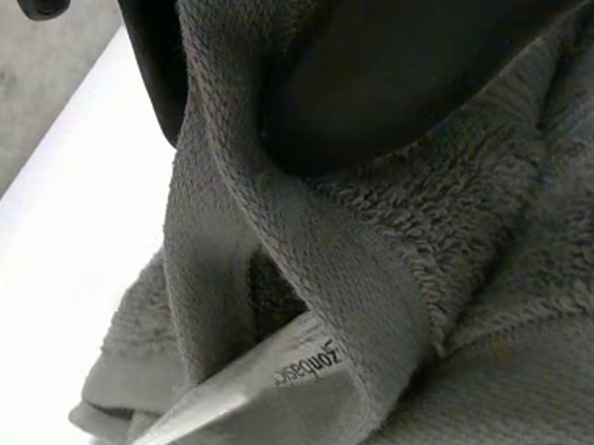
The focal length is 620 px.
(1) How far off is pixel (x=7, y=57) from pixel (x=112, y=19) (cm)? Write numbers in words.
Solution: seventeen centimetres
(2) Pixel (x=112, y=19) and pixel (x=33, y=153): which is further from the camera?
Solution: pixel (x=112, y=19)
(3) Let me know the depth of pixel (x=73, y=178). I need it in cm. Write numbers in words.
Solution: forty-nine centimetres
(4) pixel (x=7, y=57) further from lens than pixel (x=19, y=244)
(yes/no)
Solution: yes
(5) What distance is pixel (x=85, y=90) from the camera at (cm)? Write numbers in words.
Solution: sixty-nine centimetres
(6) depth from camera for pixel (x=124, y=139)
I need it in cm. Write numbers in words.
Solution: forty-six centimetres
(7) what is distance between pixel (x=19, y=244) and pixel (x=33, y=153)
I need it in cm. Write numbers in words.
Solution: twenty-three centimetres
